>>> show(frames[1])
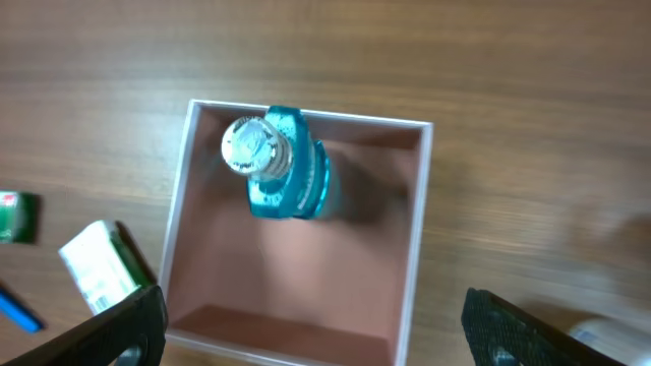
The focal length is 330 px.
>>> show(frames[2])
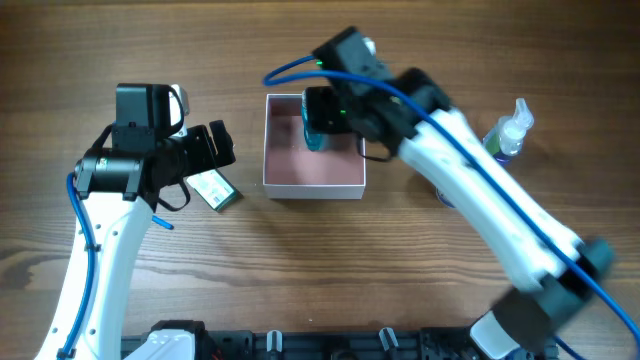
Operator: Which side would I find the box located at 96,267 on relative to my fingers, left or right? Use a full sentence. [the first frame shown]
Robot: Measured against the claw, the box located at 96,267 lies left.
